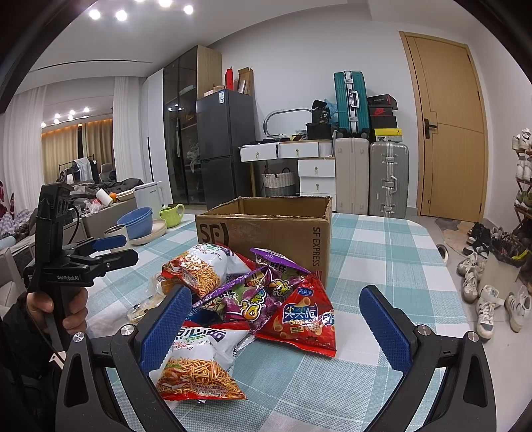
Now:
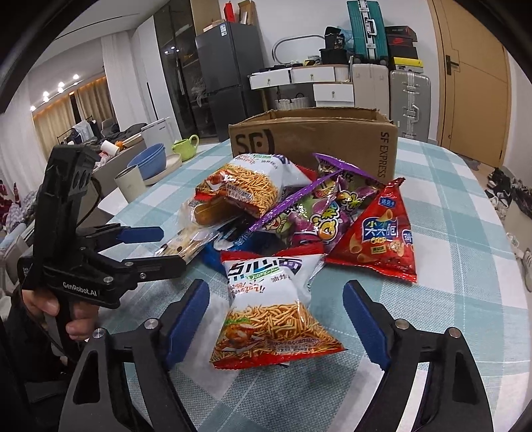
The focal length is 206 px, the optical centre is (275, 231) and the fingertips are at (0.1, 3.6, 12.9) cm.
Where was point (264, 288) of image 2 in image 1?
[192, 347]
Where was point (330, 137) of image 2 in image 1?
[272, 232]
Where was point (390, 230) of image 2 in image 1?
[309, 314]
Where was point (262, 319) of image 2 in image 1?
[188, 367]
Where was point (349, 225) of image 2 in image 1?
[276, 308]
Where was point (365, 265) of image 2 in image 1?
[287, 341]
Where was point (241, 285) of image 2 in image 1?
[178, 343]
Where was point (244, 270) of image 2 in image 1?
[184, 333]
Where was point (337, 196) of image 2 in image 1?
[267, 285]
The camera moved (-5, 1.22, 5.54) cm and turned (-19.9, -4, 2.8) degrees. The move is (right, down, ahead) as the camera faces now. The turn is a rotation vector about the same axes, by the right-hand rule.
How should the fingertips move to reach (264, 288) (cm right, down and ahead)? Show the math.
Match in image 1: (192, 347)
Lens distortion: too large to triangulate
Depth: about 12.3 cm
Right of the camera = (x - centre x) * depth / focal length = (264 - 275) * 12.3 / 206 = -0.7 cm
Down from the camera = (y - centre y) * depth / focal length = (288 - 231) * 12.3 / 206 = 3.4 cm
From the fingertips = (right, down, depth) - fingertips = (-0.7, 3.4, 12.3) - (0.1, 3.6, 12.9) = (-0.8, -0.2, -0.6) cm
Would the fingertips close on that exact spot? yes
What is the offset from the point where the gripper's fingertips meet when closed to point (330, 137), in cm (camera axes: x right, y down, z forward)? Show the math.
Match in image 1: (272, 232)
Lens distortion: too large to triangulate
Depth: about 20.9 cm
Right of the camera: about 6.2 cm
Down from the camera: about -10.5 cm
From the fingertips = (right, down, depth) - fingertips = (6.2, -10.5, 20.9) - (0.1, 3.6, 12.9) = (6.1, -14.1, 8.0) cm
Would the fingertips close on that exact spot? no
